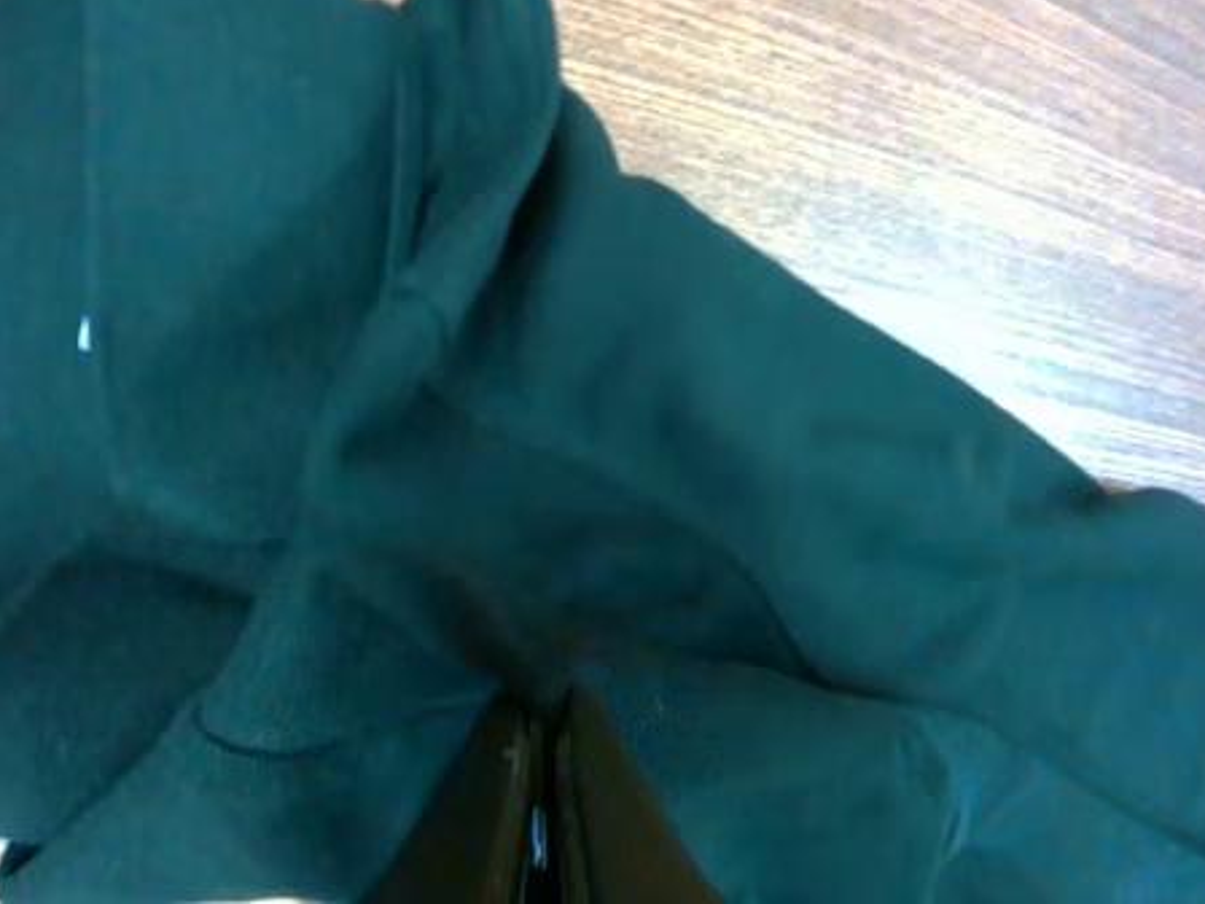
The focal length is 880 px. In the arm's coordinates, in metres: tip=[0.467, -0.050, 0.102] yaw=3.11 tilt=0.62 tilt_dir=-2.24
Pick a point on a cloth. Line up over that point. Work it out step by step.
Cloth: pixel (345, 434)
Going straight down, the gripper lands at: (353, 583)
Gap right in the picture ≈ -0.003 m
Gap up in the picture ≈ 0.034 m
Picture right, in the arm's axes = (cos(yaw), sin(yaw)) = (cos(3.11), sin(3.11)) = (-1.000, 0.032)
Picture up, in the arm's axes = (-sin(yaw), cos(yaw)) = (-0.032, -1.000)
Move = gap right × picture right + gap up × picture up = -0.003 × (-1.000, 0.032) + 0.034 × (-0.032, -1.000) = (0.002, -0.034) m
Target = tip + move = (0.467, -0.050) + (0.002, -0.034) = (0.469, -0.084) m
Distance to move = √(0.002² + (-0.034)²) = 0.034 m
Lined up before moving (within 0.02 m)? 0.034 ≥ 0.02, so no
